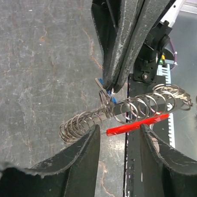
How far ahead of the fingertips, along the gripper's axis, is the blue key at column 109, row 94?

about 0.8 cm

